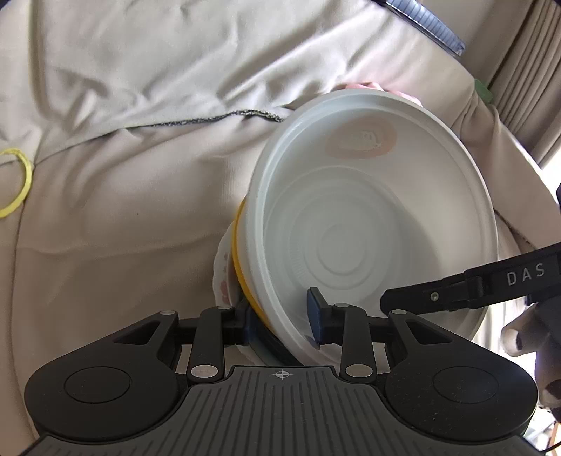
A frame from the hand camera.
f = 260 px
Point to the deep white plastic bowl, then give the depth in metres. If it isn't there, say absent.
(368, 224), 0.158 metres
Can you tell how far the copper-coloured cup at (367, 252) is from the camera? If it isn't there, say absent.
absent
